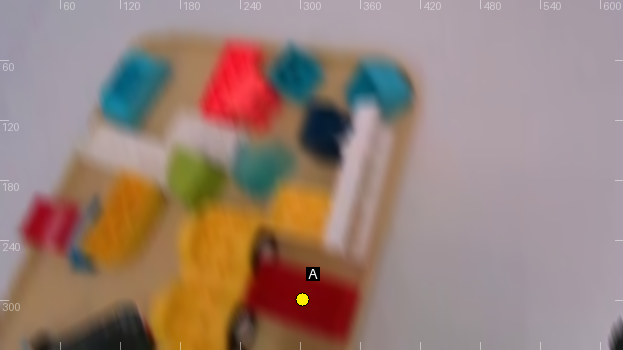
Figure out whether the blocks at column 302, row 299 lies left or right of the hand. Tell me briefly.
Horizontally, the blocks at column 302, row 299 is offset from the gripper to the left.

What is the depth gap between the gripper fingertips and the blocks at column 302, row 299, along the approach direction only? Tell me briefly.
The approach-axis offset between the TCP and the blocks at column 302, row 299 is 15.6 cm.

